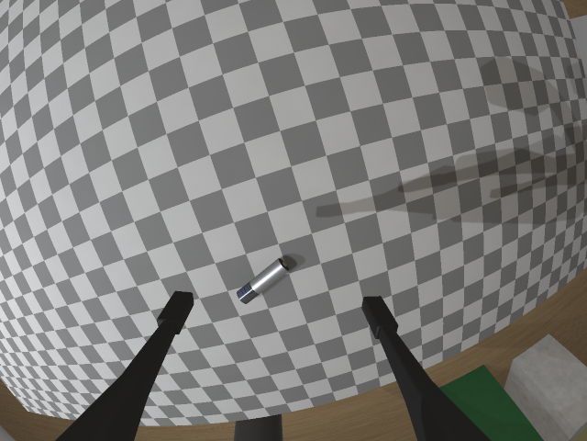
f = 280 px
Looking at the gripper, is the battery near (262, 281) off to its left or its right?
Left

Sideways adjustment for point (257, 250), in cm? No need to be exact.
Left: 2 cm

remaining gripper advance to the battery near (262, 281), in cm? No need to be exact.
10 cm

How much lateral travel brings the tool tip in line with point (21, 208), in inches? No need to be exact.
Left: 12 in

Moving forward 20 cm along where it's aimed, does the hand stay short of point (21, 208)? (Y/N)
N

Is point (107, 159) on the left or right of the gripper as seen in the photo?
Left

